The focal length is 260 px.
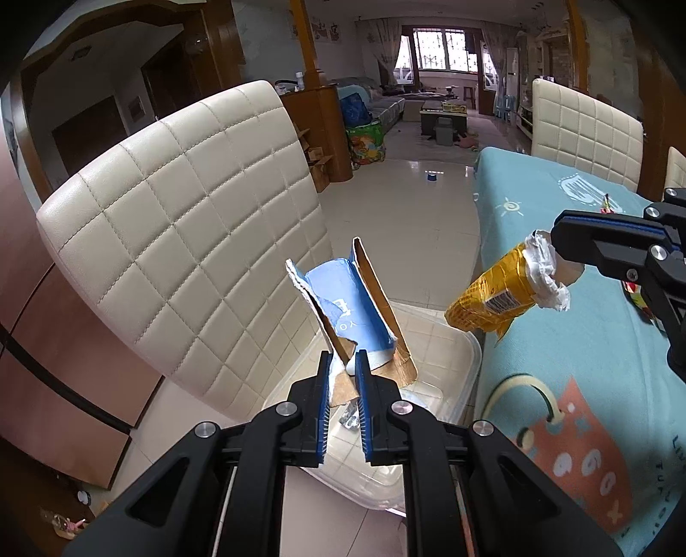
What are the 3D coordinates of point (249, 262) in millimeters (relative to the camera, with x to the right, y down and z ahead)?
(-136, -43, 365)

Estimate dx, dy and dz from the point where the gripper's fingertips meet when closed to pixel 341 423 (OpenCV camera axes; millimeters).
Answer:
(-3, 199, 294)

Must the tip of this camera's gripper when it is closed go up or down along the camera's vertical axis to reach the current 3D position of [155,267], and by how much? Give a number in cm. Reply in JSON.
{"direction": "up", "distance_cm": 6.1}

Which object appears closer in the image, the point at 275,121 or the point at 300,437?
the point at 300,437

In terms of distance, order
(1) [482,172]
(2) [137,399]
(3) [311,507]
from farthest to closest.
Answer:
1. (2) [137,399]
2. (3) [311,507]
3. (1) [482,172]

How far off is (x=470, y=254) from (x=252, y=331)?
1.28m

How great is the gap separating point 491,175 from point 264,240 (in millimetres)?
394

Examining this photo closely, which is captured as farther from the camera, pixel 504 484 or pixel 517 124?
pixel 517 124

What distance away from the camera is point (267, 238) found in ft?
1.26

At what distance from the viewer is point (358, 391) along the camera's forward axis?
0.318 feet

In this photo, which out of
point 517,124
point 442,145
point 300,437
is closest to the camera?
point 300,437

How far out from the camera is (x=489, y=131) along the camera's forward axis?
2.98m

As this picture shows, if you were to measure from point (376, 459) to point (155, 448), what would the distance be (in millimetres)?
1328

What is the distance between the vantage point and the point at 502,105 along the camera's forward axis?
339.0cm

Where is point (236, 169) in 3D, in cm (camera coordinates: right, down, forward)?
(-14.5, -16.5, 30.9)

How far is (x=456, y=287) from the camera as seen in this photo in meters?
1.18

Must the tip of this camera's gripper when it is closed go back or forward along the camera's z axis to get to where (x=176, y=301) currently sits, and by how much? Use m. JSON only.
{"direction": "forward", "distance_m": 0.132}

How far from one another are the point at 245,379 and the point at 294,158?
0.37 meters

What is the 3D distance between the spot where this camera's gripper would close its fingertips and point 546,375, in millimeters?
152

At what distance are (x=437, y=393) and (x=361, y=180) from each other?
6.626 ft

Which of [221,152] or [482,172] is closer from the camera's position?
[221,152]

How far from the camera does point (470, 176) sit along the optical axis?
1953 millimetres

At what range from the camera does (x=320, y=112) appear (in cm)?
171.1

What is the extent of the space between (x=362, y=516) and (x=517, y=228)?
881 millimetres

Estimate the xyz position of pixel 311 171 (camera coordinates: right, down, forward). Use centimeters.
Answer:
(-24.3, -93.7, 189.4)

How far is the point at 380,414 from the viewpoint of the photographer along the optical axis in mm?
79

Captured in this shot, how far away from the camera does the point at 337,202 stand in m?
1.89
